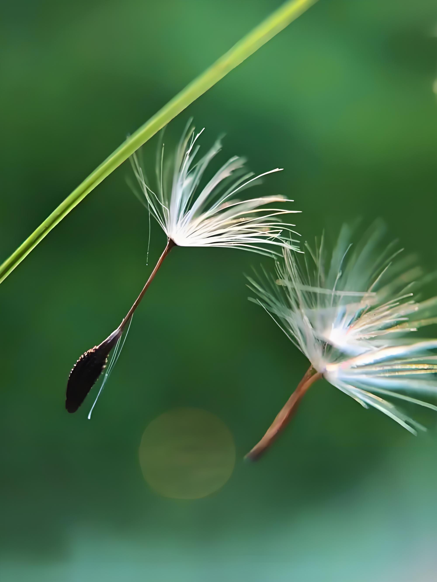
Let me know the depth of the dandelion seed at pixel x=196, y=226.
Answer: Roughly 28 millimetres.
I want to know how far the point at x=336, y=330 is from the camera.
Answer: 28 millimetres, roughly.
How far is the point at x=342, y=344 from me, looking through this camera?
Answer: The point at x=342, y=344 sits about 27 millimetres away.
I'd like to know the distance between the dandelion seed at pixel x=196, y=226 and the point at x=336, y=330.
Answer: Around 8 millimetres.
